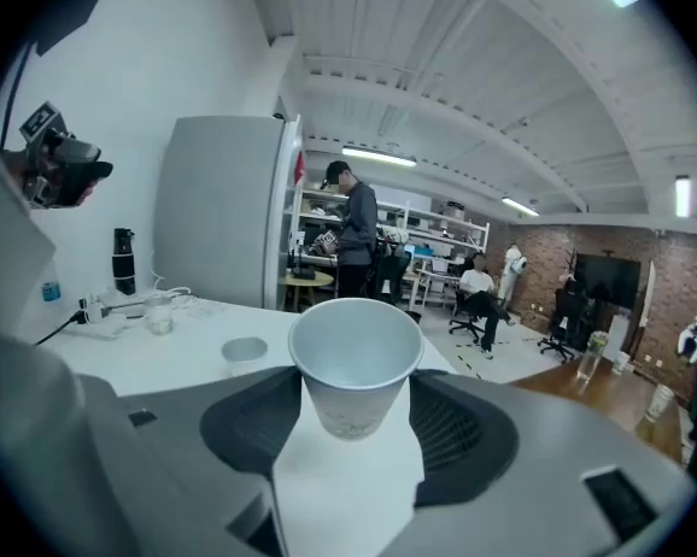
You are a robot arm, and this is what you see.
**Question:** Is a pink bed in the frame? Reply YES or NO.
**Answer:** NO.

